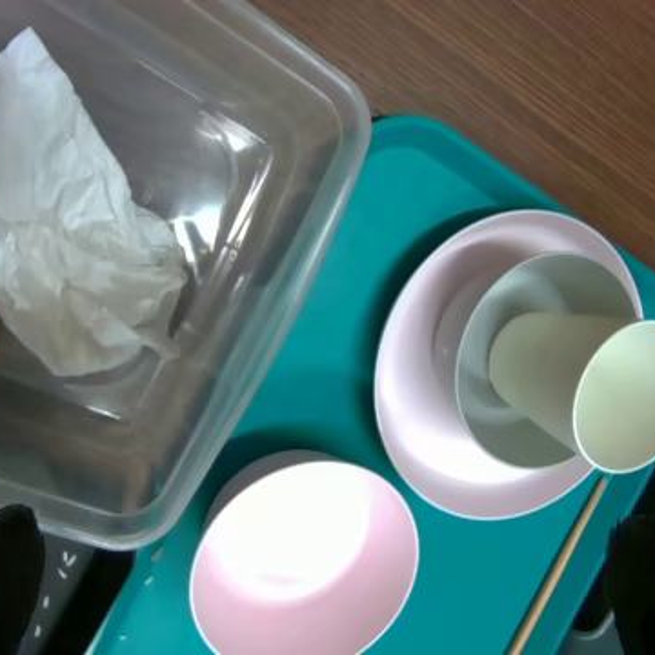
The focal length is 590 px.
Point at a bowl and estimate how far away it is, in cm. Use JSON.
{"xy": [308, 552], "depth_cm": 33.6}
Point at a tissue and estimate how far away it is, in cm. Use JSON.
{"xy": [28, 221], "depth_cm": 23.9}
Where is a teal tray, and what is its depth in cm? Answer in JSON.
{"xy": [432, 182], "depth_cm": 33.2}
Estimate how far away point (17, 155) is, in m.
0.235
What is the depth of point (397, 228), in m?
0.330
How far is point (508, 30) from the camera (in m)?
0.333
